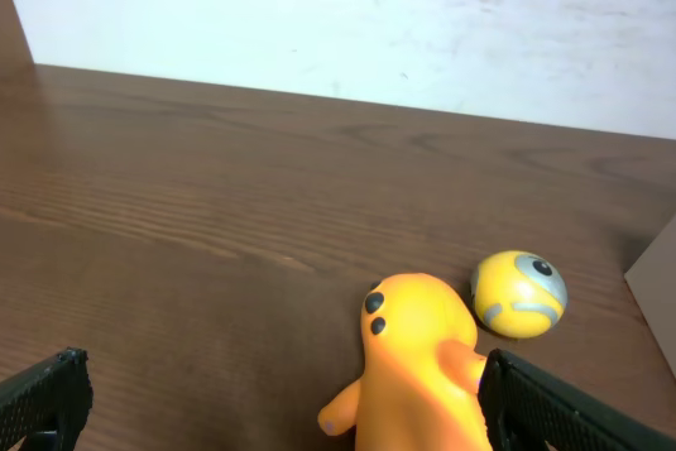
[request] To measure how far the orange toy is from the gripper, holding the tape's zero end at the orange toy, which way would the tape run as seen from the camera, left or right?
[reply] left
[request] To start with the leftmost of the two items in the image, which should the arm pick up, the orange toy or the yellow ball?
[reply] the orange toy
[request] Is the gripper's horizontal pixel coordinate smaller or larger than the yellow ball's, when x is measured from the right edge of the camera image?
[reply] larger
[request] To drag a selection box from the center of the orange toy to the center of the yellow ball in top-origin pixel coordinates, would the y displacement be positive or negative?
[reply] negative
